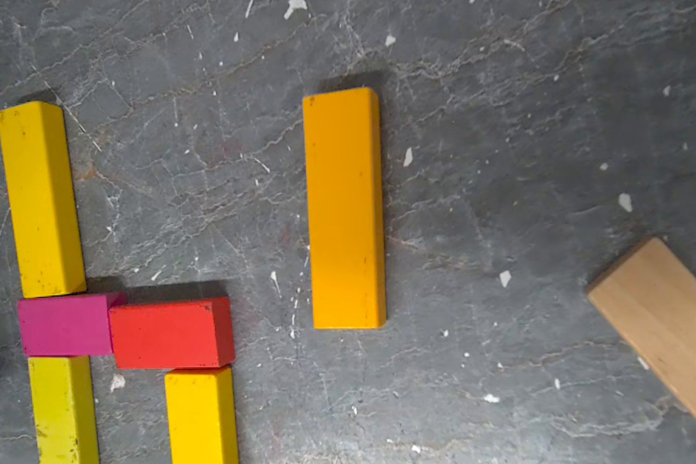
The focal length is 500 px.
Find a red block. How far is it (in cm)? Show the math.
Position in the image: (170, 333)
Edges: (169, 302), (174, 367)
Size in pixels = sqrt((174 - 169)^2 + (367 - 302)^2) = 65 px
Actual size ≈ 2.9 cm
Depth = focal length * actual size / size in pixels = 500 * 2.9 / 65 = 22.3 cm
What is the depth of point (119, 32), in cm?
24.3
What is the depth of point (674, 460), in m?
0.192
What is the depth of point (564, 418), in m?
0.201
